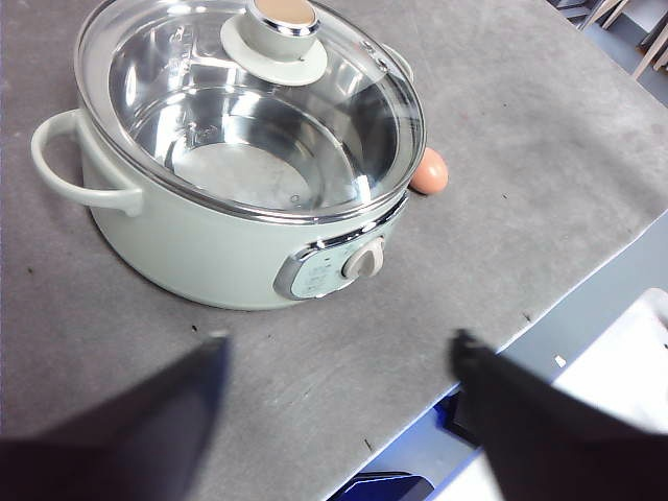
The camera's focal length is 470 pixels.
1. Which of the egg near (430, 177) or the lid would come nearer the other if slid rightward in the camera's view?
the lid
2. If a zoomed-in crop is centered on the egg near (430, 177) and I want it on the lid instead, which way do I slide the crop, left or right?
left
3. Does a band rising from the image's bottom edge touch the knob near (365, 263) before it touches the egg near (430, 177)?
yes
